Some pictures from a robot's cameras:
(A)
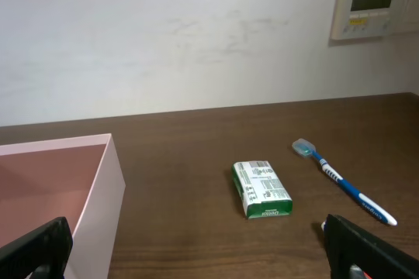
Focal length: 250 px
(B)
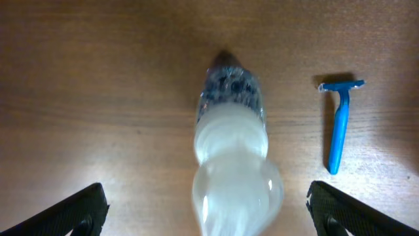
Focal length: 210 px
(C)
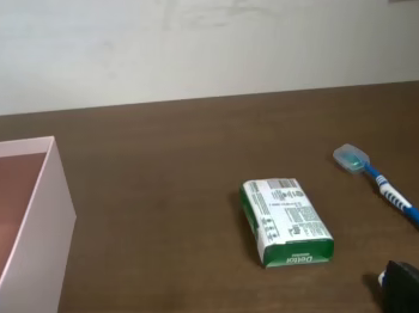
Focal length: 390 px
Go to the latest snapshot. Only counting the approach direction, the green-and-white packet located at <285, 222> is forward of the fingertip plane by 0.193 m.
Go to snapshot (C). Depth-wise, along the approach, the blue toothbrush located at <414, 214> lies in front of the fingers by 0.213 m.
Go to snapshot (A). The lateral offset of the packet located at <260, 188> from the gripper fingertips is 0.088 m right.
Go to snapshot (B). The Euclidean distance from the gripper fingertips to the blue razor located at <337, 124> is 0.193 m.
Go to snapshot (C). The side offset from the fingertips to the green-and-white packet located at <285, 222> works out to 0.088 m right.
